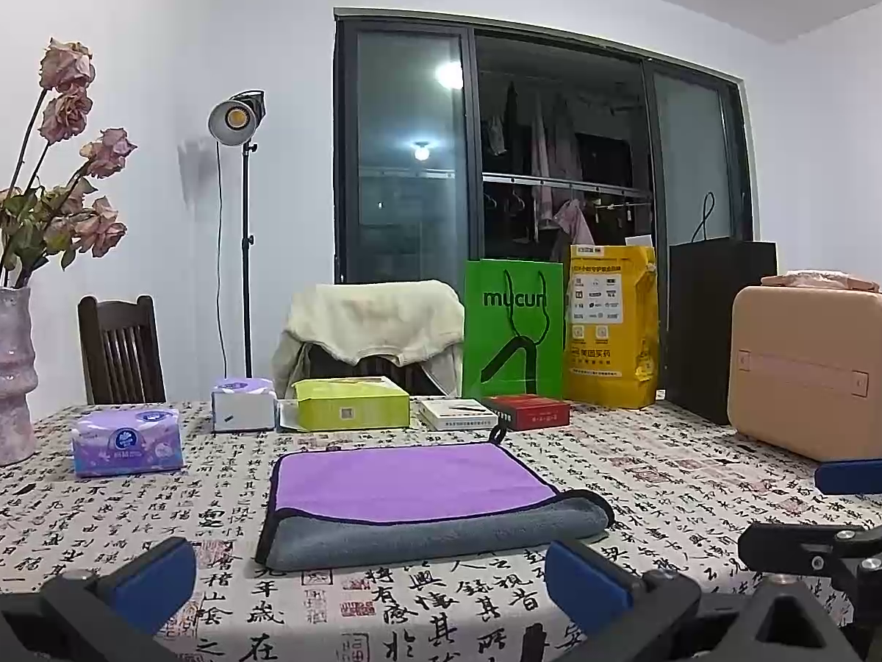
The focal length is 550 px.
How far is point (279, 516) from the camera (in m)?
0.421
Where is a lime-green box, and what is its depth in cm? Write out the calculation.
Pixel: (328, 402)
Edges: (297, 405), (408, 402)
Apparent size = √((408 − 297)² + (405 − 402)²) = 111 px
Physical size ≈ 16.7 cm
Depth = focal length × physical size / apparent size = 550 × 16.7 / 111 = 82.7 cm
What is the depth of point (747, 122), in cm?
230.6
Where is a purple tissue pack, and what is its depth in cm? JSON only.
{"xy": [127, 438], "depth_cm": 59.5}
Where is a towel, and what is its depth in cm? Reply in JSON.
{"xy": [409, 322], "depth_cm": 178.5}
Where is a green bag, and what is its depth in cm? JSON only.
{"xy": [511, 299], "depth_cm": 94.3}
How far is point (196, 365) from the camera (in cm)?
201.3
